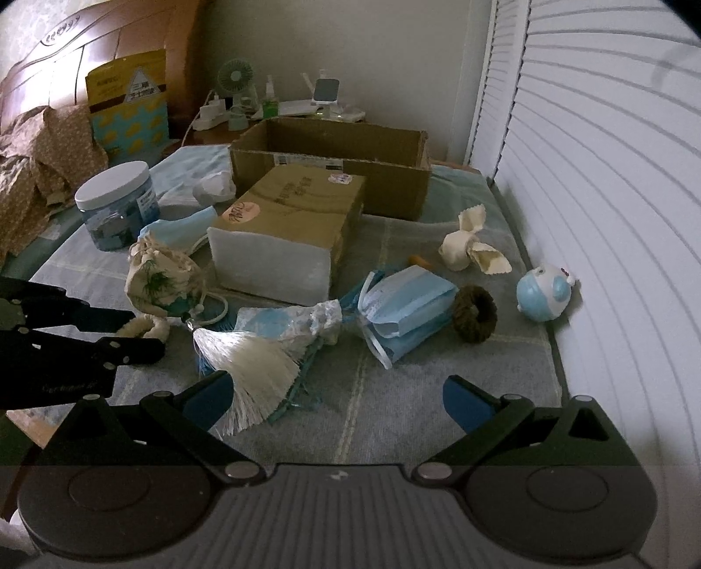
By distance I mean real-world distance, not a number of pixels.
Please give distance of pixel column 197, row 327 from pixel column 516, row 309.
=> Roughly 0.259 meters
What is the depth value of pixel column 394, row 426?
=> Roughly 0.185 meters
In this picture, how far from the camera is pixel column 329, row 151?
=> Roughly 0.432 meters
